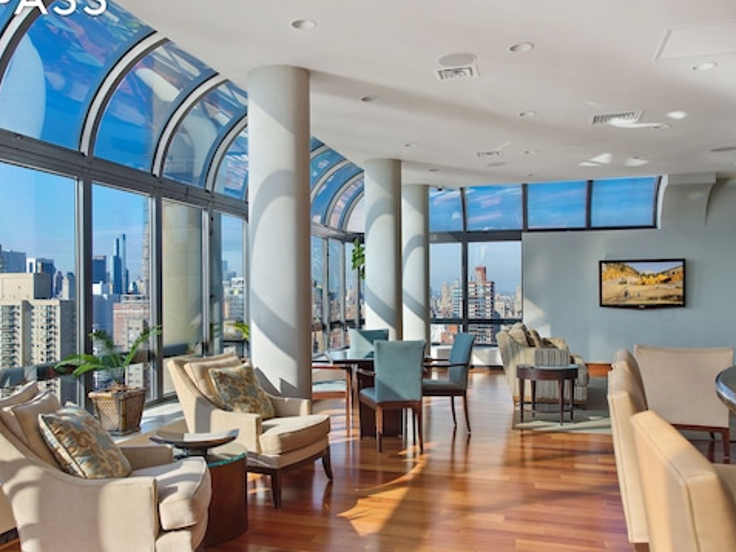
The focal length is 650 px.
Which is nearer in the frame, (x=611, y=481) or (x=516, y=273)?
(x=611, y=481)

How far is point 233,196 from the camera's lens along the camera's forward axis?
797 centimetres

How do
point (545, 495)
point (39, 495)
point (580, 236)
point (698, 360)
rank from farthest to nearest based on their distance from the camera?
point (580, 236)
point (698, 360)
point (545, 495)
point (39, 495)

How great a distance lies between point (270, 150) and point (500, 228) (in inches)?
323

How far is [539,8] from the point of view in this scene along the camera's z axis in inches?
162

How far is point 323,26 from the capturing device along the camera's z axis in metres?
4.32

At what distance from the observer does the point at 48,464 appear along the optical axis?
2.90m

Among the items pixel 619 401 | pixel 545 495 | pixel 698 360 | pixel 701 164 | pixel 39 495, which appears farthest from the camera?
pixel 701 164

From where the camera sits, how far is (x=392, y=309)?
8870 mm

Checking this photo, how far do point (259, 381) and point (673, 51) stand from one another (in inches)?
157

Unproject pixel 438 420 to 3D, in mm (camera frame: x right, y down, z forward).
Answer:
(777, 1596, 7248)

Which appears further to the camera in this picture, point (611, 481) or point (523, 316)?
point (523, 316)

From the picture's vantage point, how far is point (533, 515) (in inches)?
163

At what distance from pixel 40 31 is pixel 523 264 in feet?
30.8

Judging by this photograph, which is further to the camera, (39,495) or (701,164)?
(701,164)

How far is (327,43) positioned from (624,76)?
253 cm

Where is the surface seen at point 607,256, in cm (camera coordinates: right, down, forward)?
(427, -35, 1201)

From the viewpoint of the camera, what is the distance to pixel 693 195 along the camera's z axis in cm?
1147

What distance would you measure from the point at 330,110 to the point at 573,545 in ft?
14.4

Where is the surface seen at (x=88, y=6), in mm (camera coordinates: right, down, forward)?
(-2134, -2058, 4843)

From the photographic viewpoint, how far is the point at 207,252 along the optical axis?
290 inches

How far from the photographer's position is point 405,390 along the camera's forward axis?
583cm

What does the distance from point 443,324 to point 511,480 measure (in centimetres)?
777
